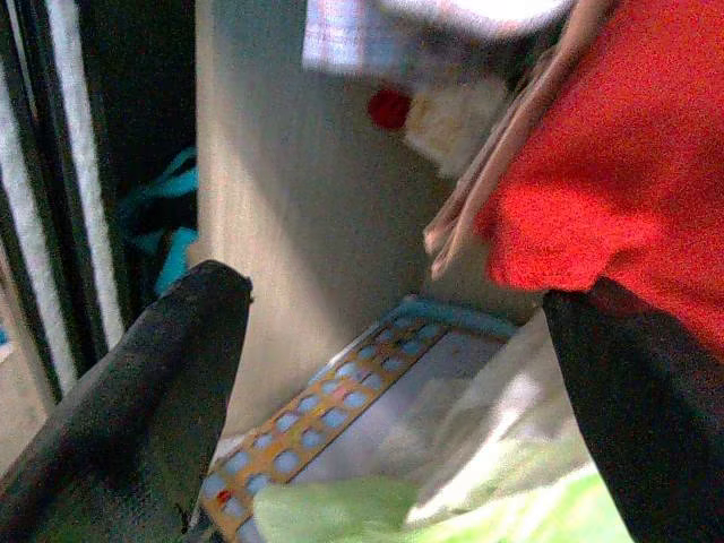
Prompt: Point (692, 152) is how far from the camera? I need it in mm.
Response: Close to 77 millimetres.

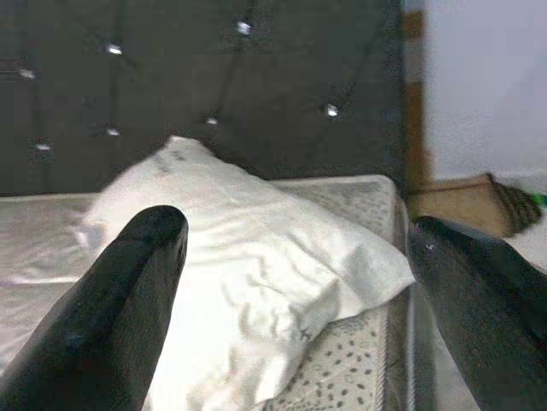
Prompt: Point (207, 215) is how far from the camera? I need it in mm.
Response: Close to 508 millimetres.

